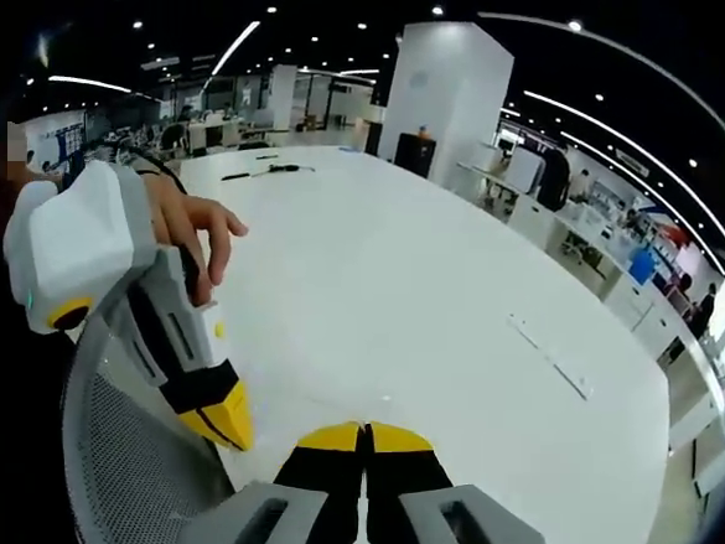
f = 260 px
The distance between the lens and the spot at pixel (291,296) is 0.453 metres.
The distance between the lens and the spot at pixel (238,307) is 0.406 metres.
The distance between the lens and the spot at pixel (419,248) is 0.685 metres.
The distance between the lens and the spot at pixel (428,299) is 0.515 metres.
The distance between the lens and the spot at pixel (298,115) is 5.221 metres.
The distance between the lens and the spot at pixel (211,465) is 0.209 metres.
